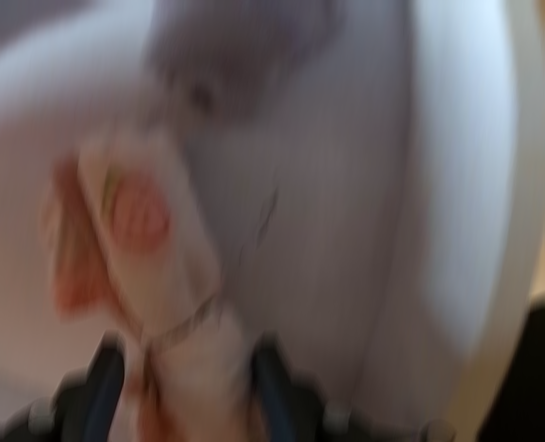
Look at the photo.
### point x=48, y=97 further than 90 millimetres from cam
Yes

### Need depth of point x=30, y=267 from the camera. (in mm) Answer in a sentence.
I'd estimate 169 millimetres.

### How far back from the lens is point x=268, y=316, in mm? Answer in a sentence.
Its depth is about 174 millimetres.

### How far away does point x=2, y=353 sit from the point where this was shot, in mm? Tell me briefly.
Depth: 175 millimetres.

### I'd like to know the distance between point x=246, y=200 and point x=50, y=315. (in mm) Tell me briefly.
Roughly 130 millimetres.

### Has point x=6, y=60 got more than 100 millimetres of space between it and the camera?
Yes

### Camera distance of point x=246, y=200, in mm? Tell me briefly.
Close to 167 millimetres.

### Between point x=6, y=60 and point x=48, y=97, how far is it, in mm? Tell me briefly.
roughly 45 millimetres

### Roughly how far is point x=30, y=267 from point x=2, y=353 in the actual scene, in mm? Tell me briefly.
Close to 73 millimetres.

